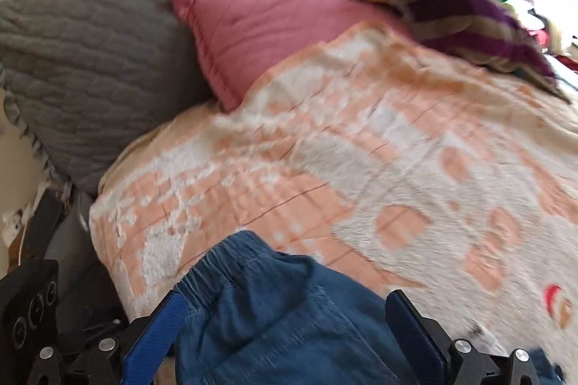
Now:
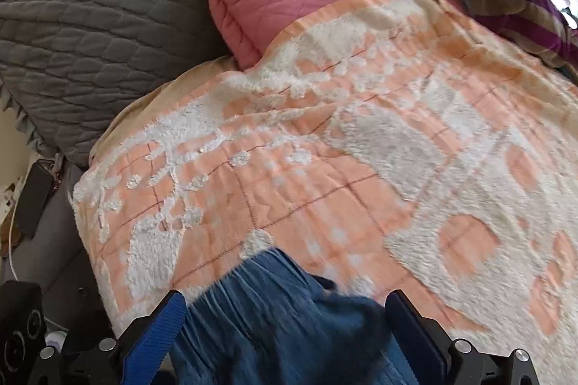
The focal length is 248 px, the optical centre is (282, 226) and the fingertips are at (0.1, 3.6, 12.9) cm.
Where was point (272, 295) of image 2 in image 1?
[244, 251]
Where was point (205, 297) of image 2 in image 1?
[202, 259]
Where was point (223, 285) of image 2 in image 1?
[214, 250]
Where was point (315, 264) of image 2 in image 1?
[280, 247]
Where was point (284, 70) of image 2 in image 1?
[259, 112]
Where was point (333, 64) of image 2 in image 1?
[297, 104]
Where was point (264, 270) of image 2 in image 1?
[240, 239]
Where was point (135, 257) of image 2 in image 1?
[148, 254]
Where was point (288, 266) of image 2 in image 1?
[256, 239]
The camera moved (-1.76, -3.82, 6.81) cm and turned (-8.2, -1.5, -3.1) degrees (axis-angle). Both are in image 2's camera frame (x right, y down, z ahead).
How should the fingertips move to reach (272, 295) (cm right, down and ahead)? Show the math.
In image 1: (244, 251)
Lens distortion: small
Corrected for the turn = (244, 251) rotated by (8.2, 1.5, 3.1) degrees = (250, 214)
Shift in y = 214 - 295 = -81 px
Pixels from centre = 214 - 226 = -12 px
Depth = (focal length * move down - pixels from centre * move ahead) / shift = (248 * (-3.82) - (-12) * 6.81) / (-81) = (-947.36 - (-81.72)) / (-81) = -865.64 / (-81) = 10.7 cm
Right of the camera = (x - centre x) * depth / focal length = (272 - 282) * 10.7 / 248 = -0.4 cm
Down from the camera = (y - centre y) * depth / focal length = (295 - 226) * 10.7 / 248 = 3.0 cm
From the fingertips = (right, down, depth) - fingertips = (-0.4, 3.0, 10.7) - (0.1, 3.6, 12.9) = (-0.5, -0.6, -2.2) cm
Is that point where the fingertips would close? maybe
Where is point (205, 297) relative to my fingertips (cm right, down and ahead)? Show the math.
In image 1: (202, 259)
Lens distortion: small
Corrected for the turn = (202, 259) rotated by (8.2, 1.5, 3.1) degrees = (209, 219)
Shift in y = 219 - 297 = -78 px
Pixels from centre = 219 - 226 = -7 px
Depth = (focal length * move down - pixels from centre * move ahead) / shift = (248 * (-3.82) - (-7) * 6.81) / (-78) = (-947.36 - (-47.67)) / (-78) = -899.69 / (-78) = 11.5 cm
Right of the camera: about -3.8 cm
Down from the camera: about 3.5 cm
From the fingertips = (right, down, depth) - fingertips = (-3.8, 3.5, 11.5) - (0.1, 3.6, 12.9) = (-3.9, -0.1, -1.4) cm
Is that point where the fingertips would close? maybe
